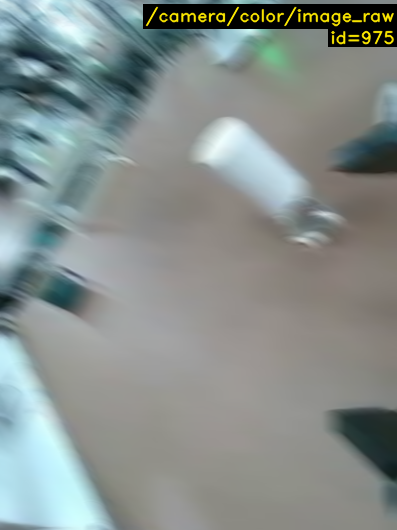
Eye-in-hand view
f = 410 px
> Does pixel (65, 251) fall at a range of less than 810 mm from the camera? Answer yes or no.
no
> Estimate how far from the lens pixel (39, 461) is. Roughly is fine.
849 mm
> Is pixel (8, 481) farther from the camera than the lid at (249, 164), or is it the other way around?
pixel (8, 481)
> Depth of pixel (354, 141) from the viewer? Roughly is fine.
554 mm
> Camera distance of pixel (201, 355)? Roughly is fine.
593 mm
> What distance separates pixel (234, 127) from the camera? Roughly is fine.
430 mm
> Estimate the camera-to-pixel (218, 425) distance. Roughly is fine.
500 mm
